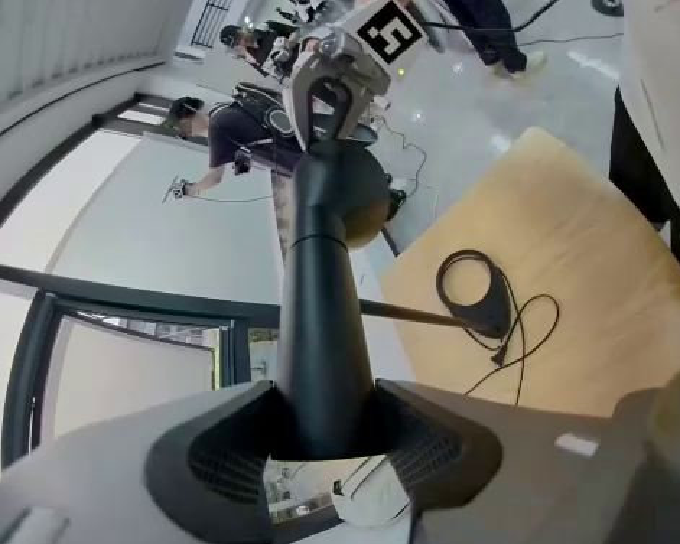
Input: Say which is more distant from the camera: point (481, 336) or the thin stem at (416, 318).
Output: point (481, 336)
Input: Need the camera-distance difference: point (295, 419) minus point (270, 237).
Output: -1413mm
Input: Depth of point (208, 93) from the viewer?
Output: 1917mm
